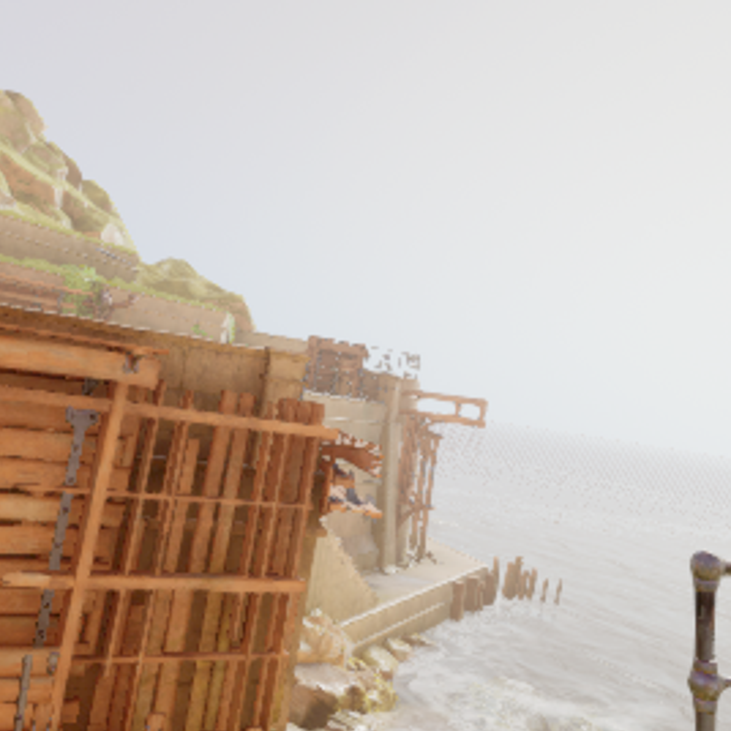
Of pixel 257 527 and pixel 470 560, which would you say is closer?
pixel 257 527

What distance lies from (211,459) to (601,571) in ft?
166

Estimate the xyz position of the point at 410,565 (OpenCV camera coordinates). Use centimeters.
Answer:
(183, 726, 3460)

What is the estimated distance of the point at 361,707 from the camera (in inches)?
899

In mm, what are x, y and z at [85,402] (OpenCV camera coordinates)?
(-3006, 307, 9817)

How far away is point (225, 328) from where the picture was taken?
111 ft

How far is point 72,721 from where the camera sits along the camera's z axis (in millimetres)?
10253

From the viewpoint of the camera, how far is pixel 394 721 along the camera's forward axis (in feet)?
75.4

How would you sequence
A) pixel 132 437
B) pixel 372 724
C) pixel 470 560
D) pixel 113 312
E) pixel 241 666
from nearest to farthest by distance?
pixel 132 437 < pixel 241 666 < pixel 372 724 < pixel 113 312 < pixel 470 560

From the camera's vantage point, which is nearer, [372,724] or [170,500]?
[170,500]

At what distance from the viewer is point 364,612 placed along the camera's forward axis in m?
26.5

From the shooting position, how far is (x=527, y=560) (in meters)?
57.2

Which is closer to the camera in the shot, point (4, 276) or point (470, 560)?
point (4, 276)

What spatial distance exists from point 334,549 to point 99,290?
12094 mm

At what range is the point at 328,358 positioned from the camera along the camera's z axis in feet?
109

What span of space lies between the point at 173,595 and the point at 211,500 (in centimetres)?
115

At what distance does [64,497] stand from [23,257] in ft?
68.8

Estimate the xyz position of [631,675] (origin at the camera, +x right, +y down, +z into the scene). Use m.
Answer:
(9.92, 11.05, 33.77)

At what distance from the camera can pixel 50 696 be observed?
9.82 metres

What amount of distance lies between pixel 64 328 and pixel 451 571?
27.3m

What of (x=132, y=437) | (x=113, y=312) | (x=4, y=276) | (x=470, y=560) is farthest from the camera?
(x=470, y=560)

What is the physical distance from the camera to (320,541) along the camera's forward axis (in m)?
23.4

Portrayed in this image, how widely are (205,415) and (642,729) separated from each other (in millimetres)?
22574
